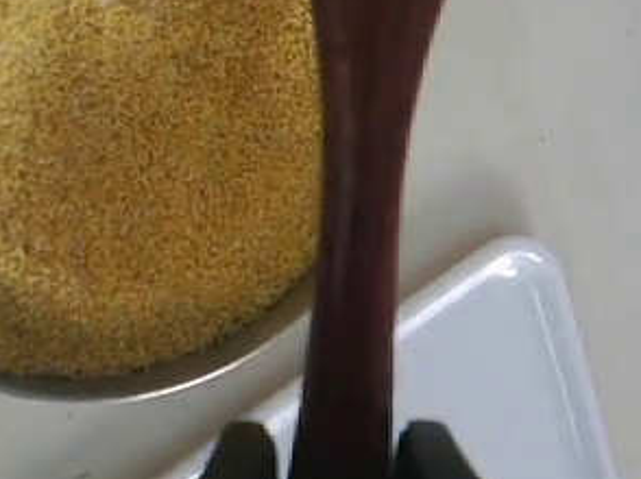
Query: Is pixel <341, 179> at less than 20 centimeters from the camera?
Result: Yep.
Query: Judging from the image, how far is pixel <622, 464> from pixel <184, 240>?
Result: 30.6 centimeters.
Query: Estimate depth: pixel <70, 238>.
Result: 25.0 centimeters.
Query: How far is pixel <622, 464> from where the picture was taken?
Result: 49.5 centimeters.
